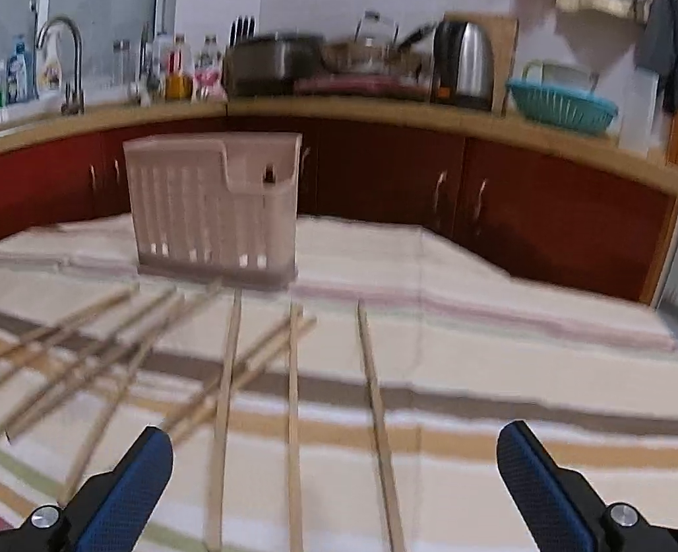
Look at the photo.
How far does the chopsticks at 80,362 lie from the point of view of this shot, in metres? Round it. Number only.

0.27

Could you estimate how far pixel 196,86 is from the camera, in metres? Round it. Number only.

1.22

Find the distance between pixel 384,239 and the camera. (Unit: metres) Round it. Number only.

0.59

Farther one, pixel 601,392 or pixel 405,123?

pixel 405,123

0.6 metres — is pixel 140,37 closer than that to the camera?

no

